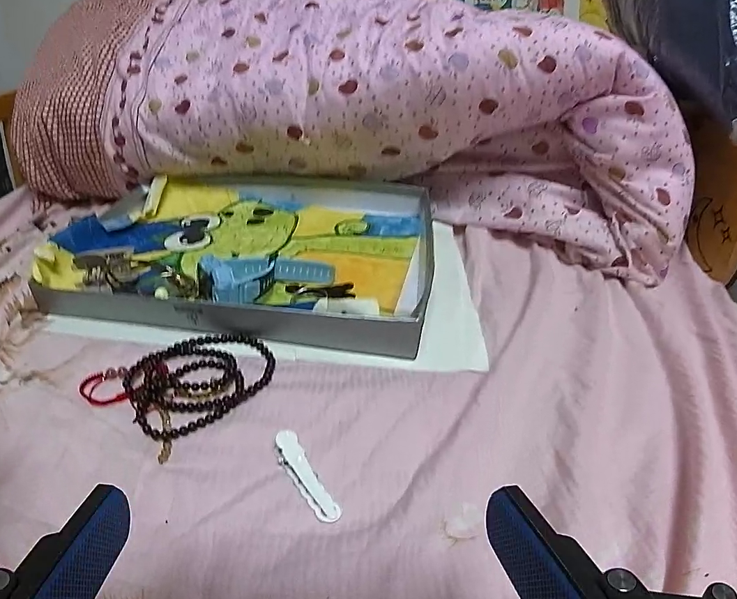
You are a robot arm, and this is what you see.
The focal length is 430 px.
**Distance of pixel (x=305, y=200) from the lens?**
492 mm

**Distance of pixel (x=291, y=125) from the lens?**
417 mm

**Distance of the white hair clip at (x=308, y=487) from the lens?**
199 mm

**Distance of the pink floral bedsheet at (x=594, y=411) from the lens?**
238 mm

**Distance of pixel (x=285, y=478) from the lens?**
205 mm

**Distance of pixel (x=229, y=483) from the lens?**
198 mm

